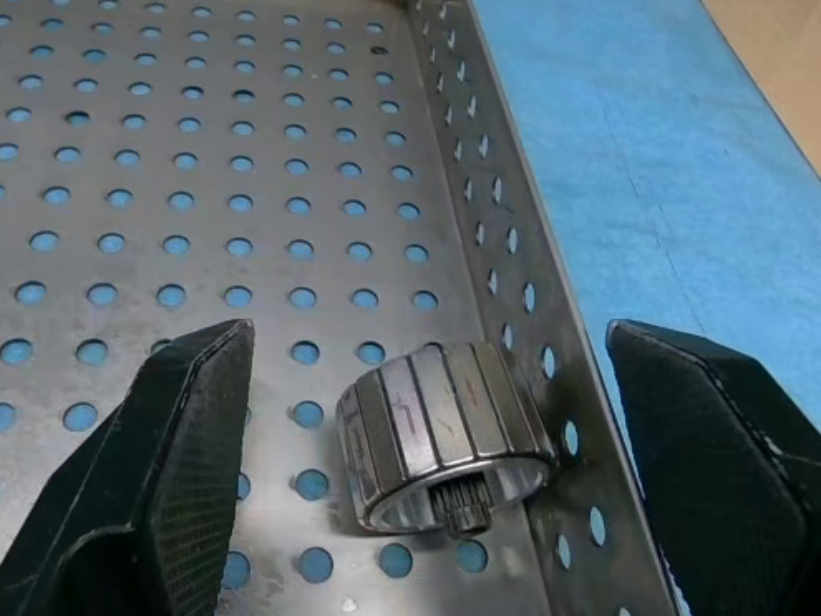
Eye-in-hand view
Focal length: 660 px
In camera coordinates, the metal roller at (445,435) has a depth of 10.5 centimeters.
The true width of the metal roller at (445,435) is 3.4 centimeters.
